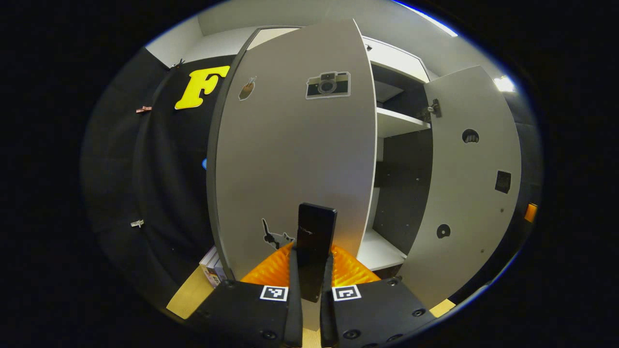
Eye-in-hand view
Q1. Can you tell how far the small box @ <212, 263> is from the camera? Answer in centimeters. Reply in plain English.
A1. The small box @ <212, 263> sits about 34.4 cm away.

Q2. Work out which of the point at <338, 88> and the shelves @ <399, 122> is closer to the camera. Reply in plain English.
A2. The point at <338, 88> sits closer.

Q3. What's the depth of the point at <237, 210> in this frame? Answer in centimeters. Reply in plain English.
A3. Depth: 17.9 cm.

